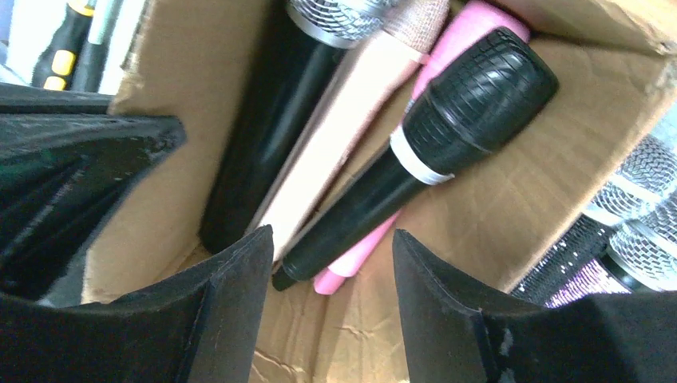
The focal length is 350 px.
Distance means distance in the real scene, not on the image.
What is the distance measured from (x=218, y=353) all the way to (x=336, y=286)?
0.634ft

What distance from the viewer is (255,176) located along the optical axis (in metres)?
0.222

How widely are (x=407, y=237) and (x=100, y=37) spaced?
0.330 m

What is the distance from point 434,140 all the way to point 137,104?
122 mm

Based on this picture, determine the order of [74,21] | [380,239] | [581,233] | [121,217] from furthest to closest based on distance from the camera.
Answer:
[74,21], [380,239], [581,233], [121,217]

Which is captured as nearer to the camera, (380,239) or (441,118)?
(441,118)

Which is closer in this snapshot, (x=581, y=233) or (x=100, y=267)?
(x=100, y=267)

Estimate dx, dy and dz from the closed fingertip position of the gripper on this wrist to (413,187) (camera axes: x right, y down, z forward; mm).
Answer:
(42, -20, 33)

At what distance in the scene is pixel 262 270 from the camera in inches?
5.16

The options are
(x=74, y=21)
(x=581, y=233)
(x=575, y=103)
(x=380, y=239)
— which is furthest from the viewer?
(x=74, y=21)

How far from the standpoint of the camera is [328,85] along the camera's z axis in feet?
0.603

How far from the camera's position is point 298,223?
0.244 metres

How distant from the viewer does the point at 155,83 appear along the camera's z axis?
0.410 feet

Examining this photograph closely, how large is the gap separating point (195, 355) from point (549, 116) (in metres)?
0.150

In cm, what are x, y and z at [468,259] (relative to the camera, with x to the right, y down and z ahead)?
(5.9, 3.3, 16.5)

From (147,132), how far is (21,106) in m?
0.035

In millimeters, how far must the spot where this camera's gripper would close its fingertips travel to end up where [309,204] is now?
88

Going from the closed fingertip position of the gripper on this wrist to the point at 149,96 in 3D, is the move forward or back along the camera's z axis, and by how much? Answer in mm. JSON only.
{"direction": "back", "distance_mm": 23}

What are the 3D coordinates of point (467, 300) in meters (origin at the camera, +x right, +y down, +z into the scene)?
(0.025, 0.023, 0.071)

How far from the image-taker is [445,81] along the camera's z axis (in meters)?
0.151

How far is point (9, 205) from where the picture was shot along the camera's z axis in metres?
0.095

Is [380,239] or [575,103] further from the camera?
[380,239]

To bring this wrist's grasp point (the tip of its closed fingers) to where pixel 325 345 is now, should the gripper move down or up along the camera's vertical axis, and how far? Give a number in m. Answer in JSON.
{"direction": "down", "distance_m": 0.095}

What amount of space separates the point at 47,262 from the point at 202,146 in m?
0.091

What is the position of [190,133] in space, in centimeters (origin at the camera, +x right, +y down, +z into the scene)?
(-7.5, -2.7, 16.7)

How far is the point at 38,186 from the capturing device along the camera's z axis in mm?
99

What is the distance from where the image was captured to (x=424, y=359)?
8.8 cm
